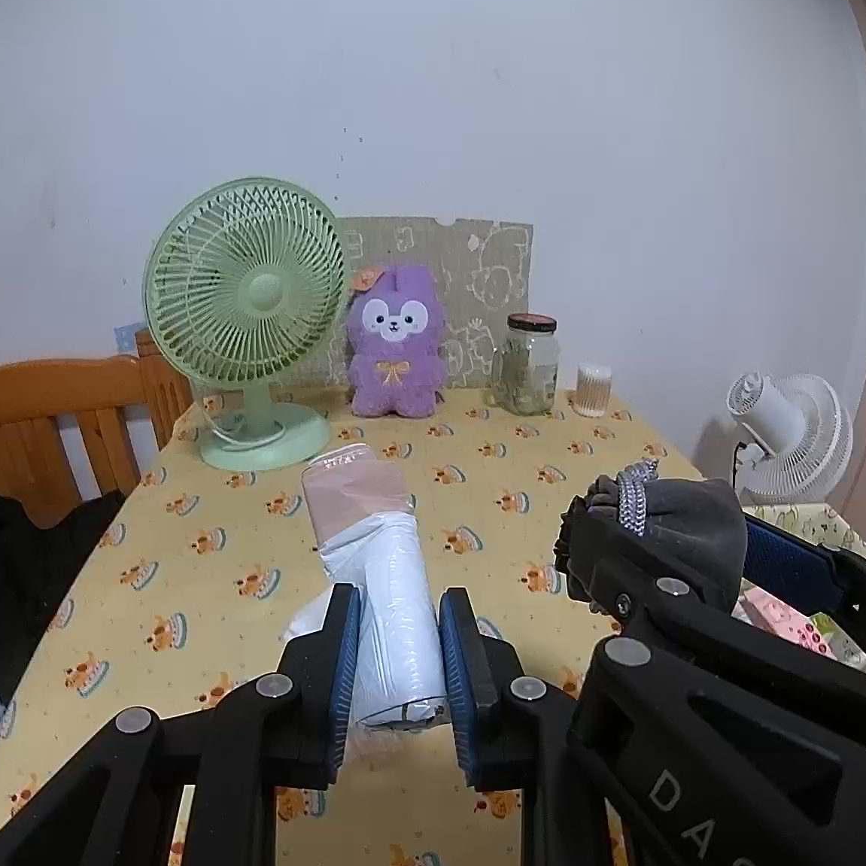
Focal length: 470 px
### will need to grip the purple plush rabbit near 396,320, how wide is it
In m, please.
0.126 meters.

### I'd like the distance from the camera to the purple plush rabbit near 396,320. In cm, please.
61.2 centimeters.

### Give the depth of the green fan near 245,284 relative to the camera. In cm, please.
38.3 centimeters.

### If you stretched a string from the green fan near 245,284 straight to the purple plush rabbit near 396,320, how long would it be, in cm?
27.0 centimeters.

